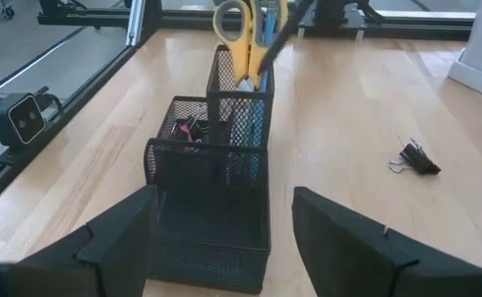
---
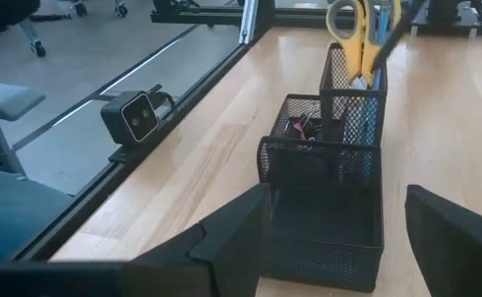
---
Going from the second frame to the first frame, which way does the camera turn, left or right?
right
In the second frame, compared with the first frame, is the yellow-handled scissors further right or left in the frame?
right
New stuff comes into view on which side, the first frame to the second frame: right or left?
left
